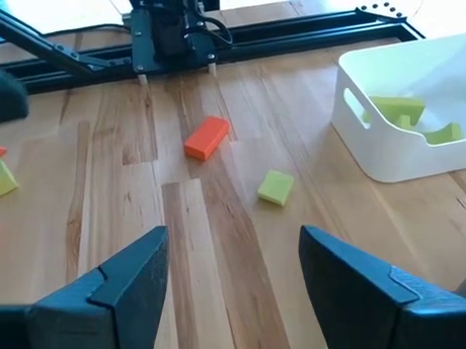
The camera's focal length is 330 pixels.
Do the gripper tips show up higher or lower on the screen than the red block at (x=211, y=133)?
Lower.

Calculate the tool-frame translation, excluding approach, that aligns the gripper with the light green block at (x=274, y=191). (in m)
0.058 metres right; 0.071 metres down.

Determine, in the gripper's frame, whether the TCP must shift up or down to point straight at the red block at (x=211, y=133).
Down.

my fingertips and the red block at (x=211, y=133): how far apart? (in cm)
30.7 centimetres.

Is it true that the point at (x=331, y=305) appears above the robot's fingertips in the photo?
No.

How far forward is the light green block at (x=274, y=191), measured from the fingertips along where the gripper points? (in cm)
21.8 centimetres.

